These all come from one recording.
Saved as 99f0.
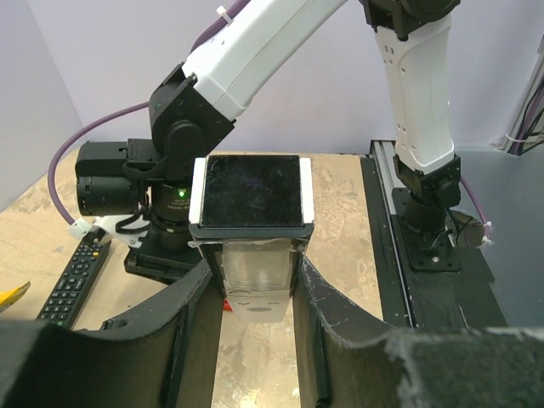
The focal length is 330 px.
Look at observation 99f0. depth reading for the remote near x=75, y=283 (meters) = 0.47
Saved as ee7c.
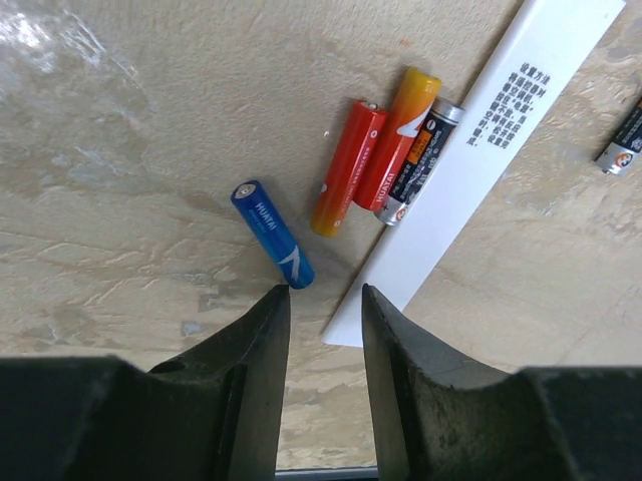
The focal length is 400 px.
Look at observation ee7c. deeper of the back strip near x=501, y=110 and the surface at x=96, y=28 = back strip near x=501, y=110
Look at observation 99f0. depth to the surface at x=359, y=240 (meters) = 0.55
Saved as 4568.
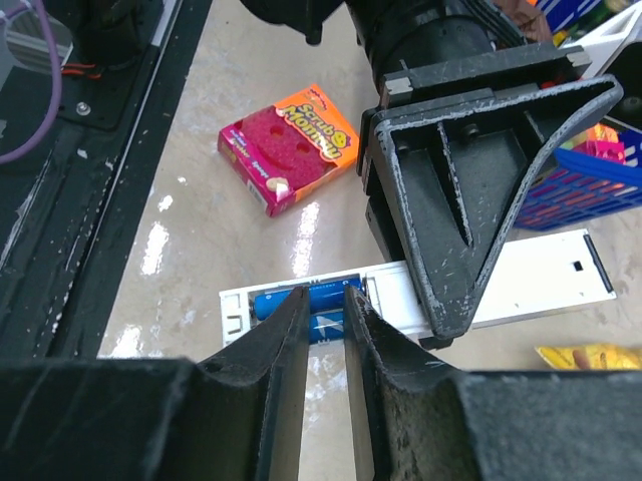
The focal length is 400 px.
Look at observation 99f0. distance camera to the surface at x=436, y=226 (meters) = 0.51
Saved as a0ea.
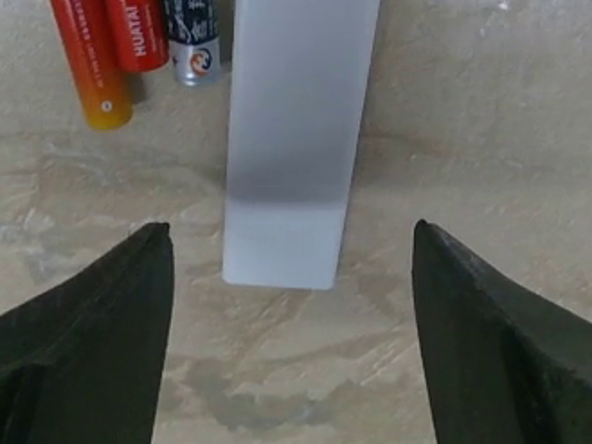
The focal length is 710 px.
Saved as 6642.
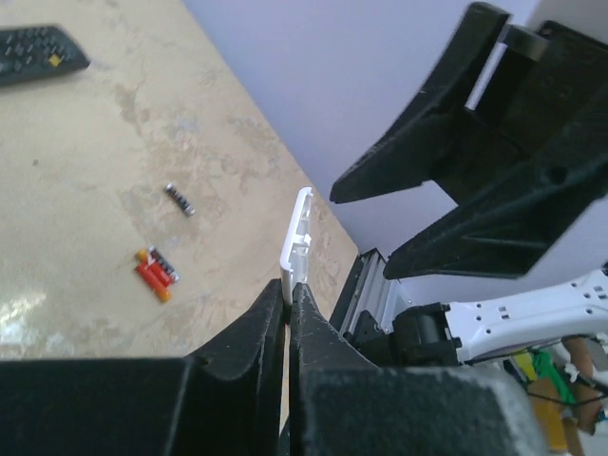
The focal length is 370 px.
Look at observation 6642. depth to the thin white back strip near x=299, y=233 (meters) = 0.11
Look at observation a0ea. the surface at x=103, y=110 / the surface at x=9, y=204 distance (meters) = 0.04
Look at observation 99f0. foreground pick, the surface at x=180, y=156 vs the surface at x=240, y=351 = surface at x=180, y=156
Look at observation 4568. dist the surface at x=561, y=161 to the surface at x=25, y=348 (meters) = 0.49
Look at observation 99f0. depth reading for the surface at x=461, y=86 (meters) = 0.68
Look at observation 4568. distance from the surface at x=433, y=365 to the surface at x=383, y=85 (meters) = 0.11
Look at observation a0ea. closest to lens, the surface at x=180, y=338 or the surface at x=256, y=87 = surface at x=256, y=87
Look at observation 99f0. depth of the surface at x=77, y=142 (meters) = 0.84
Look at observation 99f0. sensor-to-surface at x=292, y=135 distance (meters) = 0.80
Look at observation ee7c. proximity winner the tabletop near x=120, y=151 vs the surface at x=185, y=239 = tabletop near x=120, y=151
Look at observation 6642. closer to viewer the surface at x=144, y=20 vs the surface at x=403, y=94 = surface at x=144, y=20
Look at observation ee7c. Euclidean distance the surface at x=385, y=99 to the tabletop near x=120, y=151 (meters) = 0.08
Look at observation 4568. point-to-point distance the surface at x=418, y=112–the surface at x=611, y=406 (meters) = 0.13
